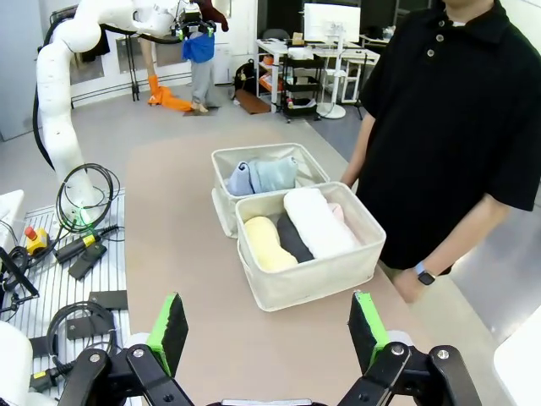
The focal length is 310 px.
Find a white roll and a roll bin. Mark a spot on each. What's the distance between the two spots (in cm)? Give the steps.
White roll: pixel (315, 222), depth ≈ 65.9 cm
Roll bin: pixel (314, 283), depth ≈ 60.4 cm
Offset in the image plane ≈ 12.3 cm
Depth offset = 65.9 − 60.4 = 5.5 cm
Straight-line distance = √(offset in the image plane² + depth offset²) = √(12.3² + 5.5²) = 13.5 cm
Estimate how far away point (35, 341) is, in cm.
62.3
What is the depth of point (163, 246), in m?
0.75
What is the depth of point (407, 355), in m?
0.09
